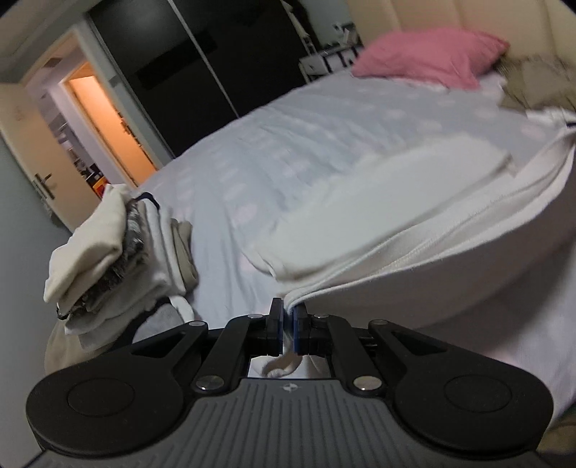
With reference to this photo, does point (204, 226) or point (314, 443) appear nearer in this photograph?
point (314, 443)

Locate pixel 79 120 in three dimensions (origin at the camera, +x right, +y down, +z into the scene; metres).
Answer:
(-2.903, -1.643, 2.548)

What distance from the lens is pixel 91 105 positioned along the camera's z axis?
8.902 feet

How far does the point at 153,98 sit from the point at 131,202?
2145mm

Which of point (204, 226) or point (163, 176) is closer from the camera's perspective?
point (204, 226)

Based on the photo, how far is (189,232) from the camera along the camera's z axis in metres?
0.623

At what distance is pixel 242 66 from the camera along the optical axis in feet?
6.883

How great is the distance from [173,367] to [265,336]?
0.041 m

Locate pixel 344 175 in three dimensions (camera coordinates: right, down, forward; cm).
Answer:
(11.2, -12.8, 52.1)

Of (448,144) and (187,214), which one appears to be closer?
(448,144)

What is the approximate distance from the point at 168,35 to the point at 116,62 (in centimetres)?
54.4

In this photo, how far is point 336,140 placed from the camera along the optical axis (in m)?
0.680

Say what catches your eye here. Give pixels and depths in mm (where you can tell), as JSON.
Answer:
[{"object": "bed", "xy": [288, 144], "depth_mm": 794}, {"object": "white garment", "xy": [432, 230]}, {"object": "pink pillow", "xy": [428, 54], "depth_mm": 713}]

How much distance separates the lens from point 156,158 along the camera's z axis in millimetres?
2289

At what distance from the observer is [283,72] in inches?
87.59

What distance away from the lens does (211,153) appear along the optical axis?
1.127 m

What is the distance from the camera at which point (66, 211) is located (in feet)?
5.234

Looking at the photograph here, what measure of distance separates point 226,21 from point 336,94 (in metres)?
1.730
